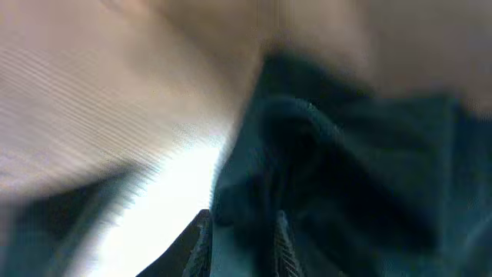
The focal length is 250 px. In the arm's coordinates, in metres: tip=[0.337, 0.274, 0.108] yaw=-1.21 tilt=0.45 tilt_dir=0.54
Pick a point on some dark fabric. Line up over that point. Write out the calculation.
Dark fabric: pixel (371, 166)
Going straight down, the gripper lands at: (255, 181)
Gap right in the image ~ 0.094 m
Gap up in the image ~ 0.014 m
Image right, in the arm's axes = (cos(yaw), sin(yaw)) = (cos(-1.21), sin(-1.21)) = (0.353, -0.936)
Image up, in the arm's axes = (-sin(yaw), cos(yaw)) = (0.936, 0.353)
Move = gap right * image right + gap up * image up = 0.094 * (0.353, -0.936) + 0.014 * (0.936, 0.353) = (0.046, -0.083) m
Target = tip + move = (0.337, 0.274) + (0.046, -0.083) = (0.383, 0.191) m
Length of the move = sqrt(0.046**2 + (-0.083)**2) = 0.095 m
Lined up before moving (within 0.02 m)? 0.095 >= 0.02, so no
